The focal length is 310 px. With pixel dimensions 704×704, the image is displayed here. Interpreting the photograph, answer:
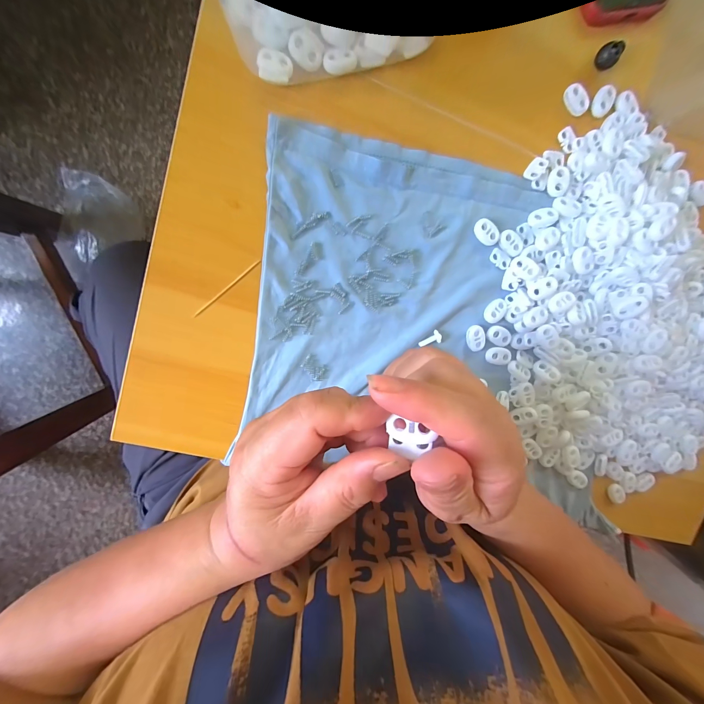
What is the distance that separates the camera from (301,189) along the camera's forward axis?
21.4 cm

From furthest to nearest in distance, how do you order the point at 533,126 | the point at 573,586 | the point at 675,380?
the point at 675,380
the point at 533,126
the point at 573,586

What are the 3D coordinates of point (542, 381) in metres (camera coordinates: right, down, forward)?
(0.161, 0.025, 0.261)

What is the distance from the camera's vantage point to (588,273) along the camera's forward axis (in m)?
0.257

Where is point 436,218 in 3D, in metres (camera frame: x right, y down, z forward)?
(0.064, -0.102, 0.237)

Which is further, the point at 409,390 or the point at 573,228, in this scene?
the point at 573,228

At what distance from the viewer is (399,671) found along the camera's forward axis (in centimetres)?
14.8

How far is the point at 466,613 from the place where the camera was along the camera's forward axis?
163 millimetres

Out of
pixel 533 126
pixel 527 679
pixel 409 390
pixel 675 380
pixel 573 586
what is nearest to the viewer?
pixel 409 390

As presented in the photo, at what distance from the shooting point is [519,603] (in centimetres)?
17.0

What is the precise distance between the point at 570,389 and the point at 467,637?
20.1 cm

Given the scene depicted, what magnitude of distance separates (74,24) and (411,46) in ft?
2.736

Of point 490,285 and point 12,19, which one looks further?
point 12,19

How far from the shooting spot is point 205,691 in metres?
0.136

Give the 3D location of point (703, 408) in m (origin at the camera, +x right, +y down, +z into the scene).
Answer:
(0.348, 0.056, 0.306)

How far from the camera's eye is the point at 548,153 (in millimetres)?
243

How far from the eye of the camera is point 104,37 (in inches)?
24.16

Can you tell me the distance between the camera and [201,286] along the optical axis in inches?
8.63

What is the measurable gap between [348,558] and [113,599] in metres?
0.132

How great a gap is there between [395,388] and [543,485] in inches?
10.68

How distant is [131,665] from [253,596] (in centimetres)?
6.4

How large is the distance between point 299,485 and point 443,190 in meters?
0.225

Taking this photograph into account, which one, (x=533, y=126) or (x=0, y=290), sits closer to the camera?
(x=533, y=126)
